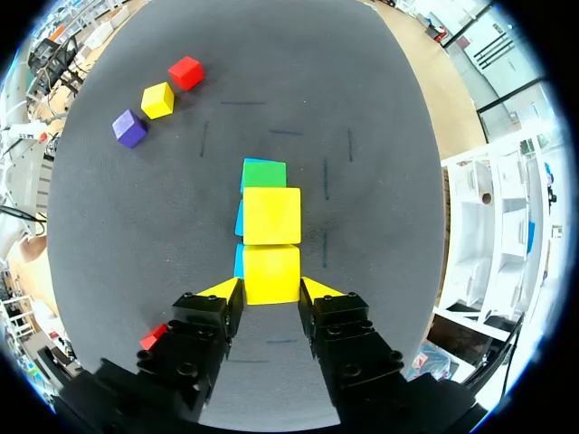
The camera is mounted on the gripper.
> Is the surface at x=312, y=316 nearer than 1in to the camera or not?
nope
> What depth would a depth sensor at the camera report for the surface at x=430, y=162? Report lengths in inches.
8.4in
> Please tell me the depth of the surface at x=410, y=309 as seen from the camera. Report lengths in inches.
7.7in
> Which object has the greater depth, the surface at x=323, y=327 or the surface at x=210, y=117?
the surface at x=210, y=117
